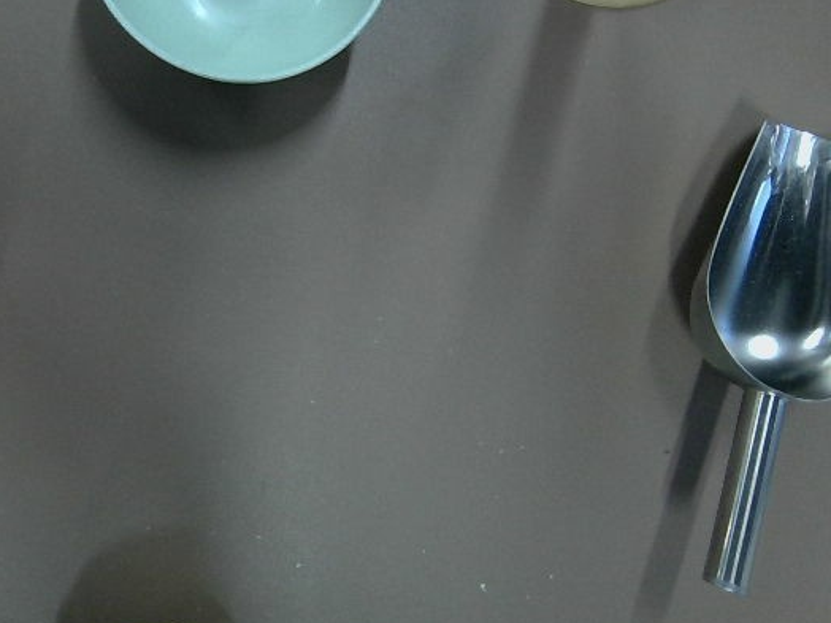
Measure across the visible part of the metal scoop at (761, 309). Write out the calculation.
True size ≈ 19.2 cm
Edges: (761, 127), (761, 519)
Size in pixels = 519 − 127 = 392 px
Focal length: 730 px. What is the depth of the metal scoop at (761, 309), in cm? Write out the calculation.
Distance = focal length × true size / size in pixels = 730 × 19.2 / 392 = 35.8 cm
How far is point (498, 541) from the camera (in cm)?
38.3
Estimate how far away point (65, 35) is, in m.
0.360
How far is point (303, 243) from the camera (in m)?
0.371
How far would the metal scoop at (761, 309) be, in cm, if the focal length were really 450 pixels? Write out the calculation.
Distance = focal length × true size / size in pixels = 450 × 19.2 / 392 = 22.0 cm
